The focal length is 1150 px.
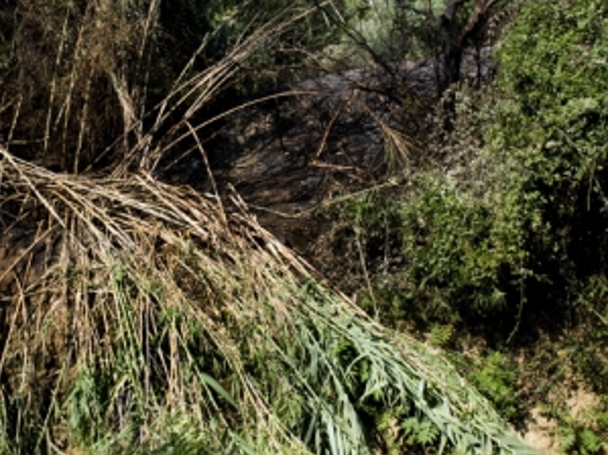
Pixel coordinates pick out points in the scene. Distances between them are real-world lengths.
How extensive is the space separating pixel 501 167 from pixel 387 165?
1605mm

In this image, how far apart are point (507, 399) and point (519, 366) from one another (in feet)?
1.68

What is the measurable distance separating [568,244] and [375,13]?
8655 mm

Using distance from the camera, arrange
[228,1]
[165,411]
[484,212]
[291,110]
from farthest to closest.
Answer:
1. [228,1]
2. [291,110]
3. [484,212]
4. [165,411]

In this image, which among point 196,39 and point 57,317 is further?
point 196,39

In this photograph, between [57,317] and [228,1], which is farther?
[228,1]

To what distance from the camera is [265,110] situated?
12.6 metres

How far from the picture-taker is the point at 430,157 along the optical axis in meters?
10.2

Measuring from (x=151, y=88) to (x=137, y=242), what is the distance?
10.6 ft

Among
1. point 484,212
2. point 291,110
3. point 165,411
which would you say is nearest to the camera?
point 165,411

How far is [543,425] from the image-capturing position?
9082mm

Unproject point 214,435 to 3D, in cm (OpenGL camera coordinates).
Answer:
(-59, -137, -763)

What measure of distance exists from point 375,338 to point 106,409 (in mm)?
1996

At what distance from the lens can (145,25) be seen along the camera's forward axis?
10.8 meters

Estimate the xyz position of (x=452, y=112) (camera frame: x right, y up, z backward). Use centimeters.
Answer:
(134, 105, -1061)

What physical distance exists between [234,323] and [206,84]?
291 cm

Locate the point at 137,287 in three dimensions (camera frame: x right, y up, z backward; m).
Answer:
(-1.18, -0.43, -8.08)

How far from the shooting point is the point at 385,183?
9.75 m

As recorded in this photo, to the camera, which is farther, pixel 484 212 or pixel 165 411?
pixel 484 212

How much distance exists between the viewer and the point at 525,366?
9343 millimetres

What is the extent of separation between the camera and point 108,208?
28.5ft

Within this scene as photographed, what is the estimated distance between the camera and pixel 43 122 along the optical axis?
10.2m

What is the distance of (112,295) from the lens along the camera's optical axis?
8051 millimetres
